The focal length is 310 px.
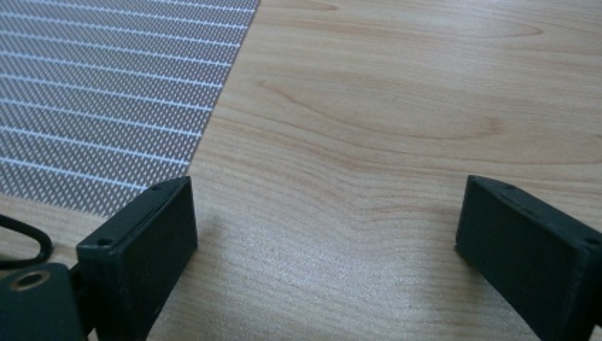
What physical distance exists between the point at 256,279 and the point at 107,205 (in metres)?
0.059

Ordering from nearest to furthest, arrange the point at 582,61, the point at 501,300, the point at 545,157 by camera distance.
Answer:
the point at 501,300
the point at 545,157
the point at 582,61

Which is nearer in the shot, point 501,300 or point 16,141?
point 501,300

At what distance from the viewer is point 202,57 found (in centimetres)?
14.0

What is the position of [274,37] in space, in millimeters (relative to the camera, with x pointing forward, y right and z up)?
(146, -12, 63)

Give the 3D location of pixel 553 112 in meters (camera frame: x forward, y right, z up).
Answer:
(0.125, 0.103, 0.023)

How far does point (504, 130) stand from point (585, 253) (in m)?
0.081

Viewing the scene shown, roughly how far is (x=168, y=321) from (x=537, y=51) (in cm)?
18.5

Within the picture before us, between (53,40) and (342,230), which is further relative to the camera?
(53,40)

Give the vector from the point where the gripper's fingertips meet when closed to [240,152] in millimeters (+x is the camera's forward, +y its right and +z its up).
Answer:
(4, -31, 13)

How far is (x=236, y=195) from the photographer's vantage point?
10.8 cm

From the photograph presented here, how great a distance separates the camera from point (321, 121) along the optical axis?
123mm

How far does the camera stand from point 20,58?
0.459 feet

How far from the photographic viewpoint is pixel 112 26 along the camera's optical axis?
0.150 meters

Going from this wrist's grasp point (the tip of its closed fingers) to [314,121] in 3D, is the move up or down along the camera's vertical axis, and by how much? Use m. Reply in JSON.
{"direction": "up", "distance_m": 0.026}

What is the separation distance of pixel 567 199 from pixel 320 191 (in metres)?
0.086

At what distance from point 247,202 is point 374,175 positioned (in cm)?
4.6

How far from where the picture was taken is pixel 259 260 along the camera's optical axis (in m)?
0.098

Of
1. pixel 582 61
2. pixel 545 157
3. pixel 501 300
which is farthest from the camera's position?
pixel 582 61

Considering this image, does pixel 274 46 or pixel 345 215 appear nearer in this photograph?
pixel 345 215

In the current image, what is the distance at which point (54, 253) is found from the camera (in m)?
0.099

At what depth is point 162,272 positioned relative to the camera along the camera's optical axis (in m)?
0.069

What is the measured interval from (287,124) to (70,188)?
8.2cm

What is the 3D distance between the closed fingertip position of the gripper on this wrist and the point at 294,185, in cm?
1.1

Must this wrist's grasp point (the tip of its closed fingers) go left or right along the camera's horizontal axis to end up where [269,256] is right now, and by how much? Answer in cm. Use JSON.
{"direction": "left", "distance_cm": 1.9}

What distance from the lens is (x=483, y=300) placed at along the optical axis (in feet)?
0.301

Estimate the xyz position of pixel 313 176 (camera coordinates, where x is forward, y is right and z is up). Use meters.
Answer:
(0.111, 0.005, -0.002)
